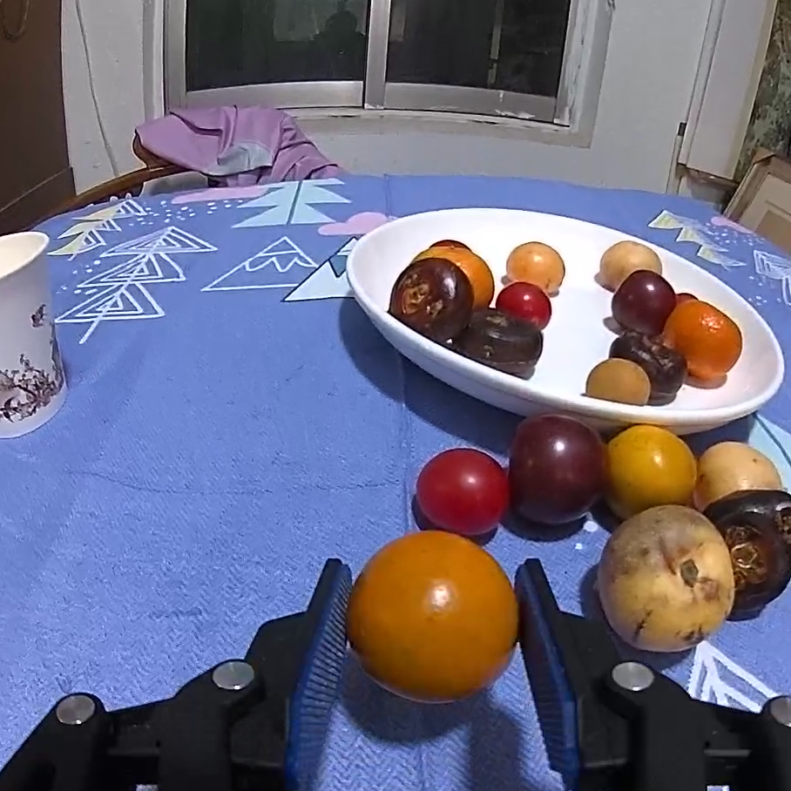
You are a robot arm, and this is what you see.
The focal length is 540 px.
Since the round orange fruit at pixel column 431, row 610 won't move, the tan fruit at pixel column 664, row 567 must go to the left in the image to meet it.
Pushing the white oval plate at pixel column 577, row 334 to the purple cloth at pixel column 238, row 146 moves it, in depth from the camera, farther
To place the white oval plate at pixel column 577, row 334 at the purple cloth at pixel column 238, row 146, the robot would have to move it horizontally to the left in the image.
The vertical direction in the picture that takes the white oval plate at pixel column 577, row 334 to the round orange fruit at pixel column 431, row 610 is down.
Toward the tan fruit at pixel column 664, row 567, the white oval plate at pixel column 577, row 334 must move in the image in this vertical direction: down.
